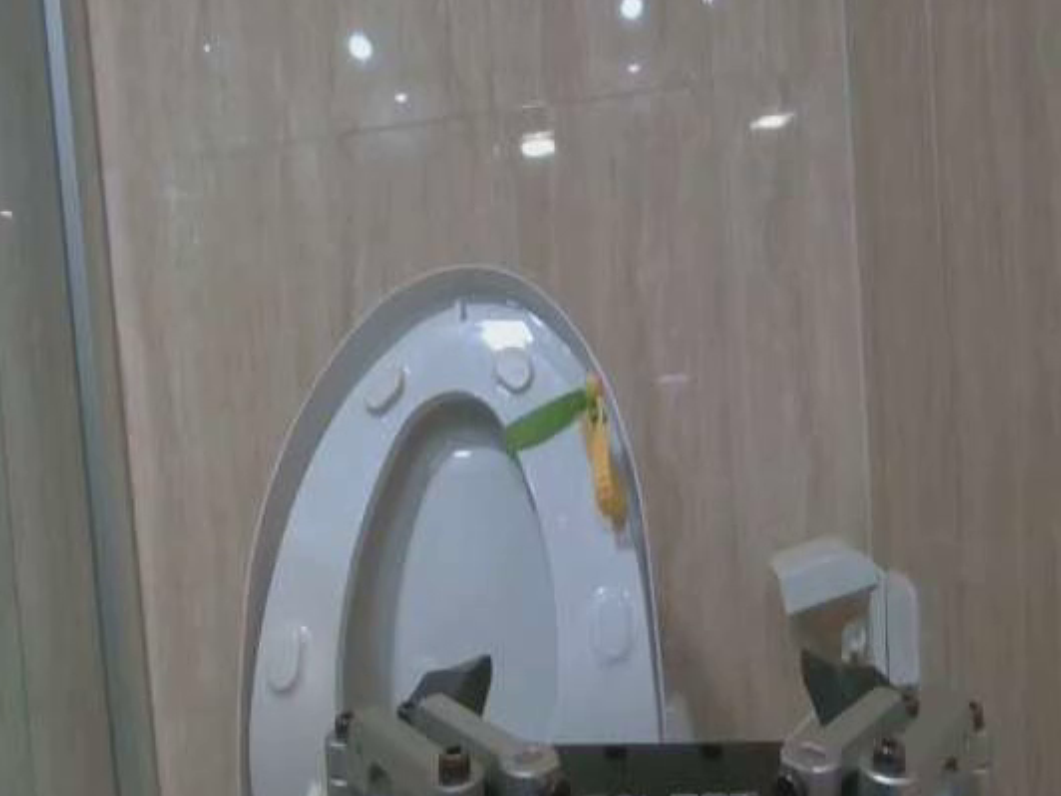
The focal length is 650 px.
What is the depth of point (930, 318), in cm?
66.9
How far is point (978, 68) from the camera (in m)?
0.55
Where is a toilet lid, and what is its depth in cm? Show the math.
Location: (421, 547)
Edges: (248, 593), (644, 546)
Apparent size = √((644 - 248)² + (593 - 546)²) = 399 px
True size ≈ 38.0 cm
Depth = focal length · true size / apparent size = 650 · 38.0 / 399 = 61.9 cm
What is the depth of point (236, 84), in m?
0.92
